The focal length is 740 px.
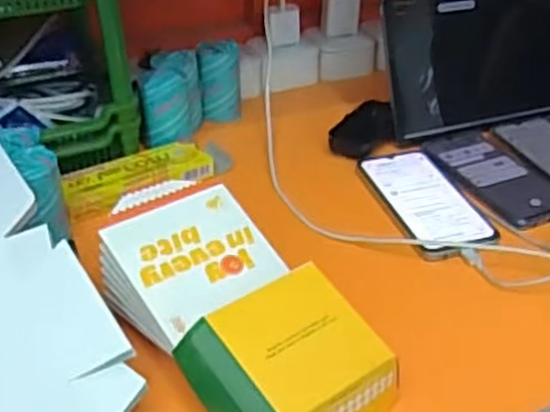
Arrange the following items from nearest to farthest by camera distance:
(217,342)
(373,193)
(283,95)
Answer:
(217,342) < (373,193) < (283,95)

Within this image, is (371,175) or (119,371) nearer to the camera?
(119,371)

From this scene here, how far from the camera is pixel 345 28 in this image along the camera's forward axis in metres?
0.955

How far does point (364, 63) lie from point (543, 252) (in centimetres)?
43.6

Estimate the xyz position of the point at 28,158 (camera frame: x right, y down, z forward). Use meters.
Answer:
(-0.204, -0.040, 0.640)

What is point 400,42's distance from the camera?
0.786 metres

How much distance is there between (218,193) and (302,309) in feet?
0.485

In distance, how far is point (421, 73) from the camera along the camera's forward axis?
2.627 feet

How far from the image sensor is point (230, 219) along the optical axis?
1.890 feet

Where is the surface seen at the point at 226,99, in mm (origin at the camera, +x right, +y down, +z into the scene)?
(-53, -123, 860)

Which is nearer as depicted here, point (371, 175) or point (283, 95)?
point (371, 175)

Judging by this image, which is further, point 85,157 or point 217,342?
point 85,157

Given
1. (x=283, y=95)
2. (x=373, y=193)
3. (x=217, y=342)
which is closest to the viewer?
(x=217, y=342)

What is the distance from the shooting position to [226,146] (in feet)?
2.683

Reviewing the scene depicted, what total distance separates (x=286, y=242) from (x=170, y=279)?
0.153 metres

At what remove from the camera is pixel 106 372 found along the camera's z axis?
1.596ft

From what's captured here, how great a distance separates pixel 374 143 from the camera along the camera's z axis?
2.621ft

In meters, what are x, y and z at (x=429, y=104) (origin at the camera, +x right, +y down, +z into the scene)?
(0.175, -0.113, 0.815)

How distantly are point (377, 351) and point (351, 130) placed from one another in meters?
0.381

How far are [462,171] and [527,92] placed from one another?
181 mm

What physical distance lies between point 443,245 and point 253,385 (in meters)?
0.270

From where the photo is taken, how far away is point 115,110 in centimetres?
73.3

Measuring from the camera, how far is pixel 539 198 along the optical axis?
2.305ft
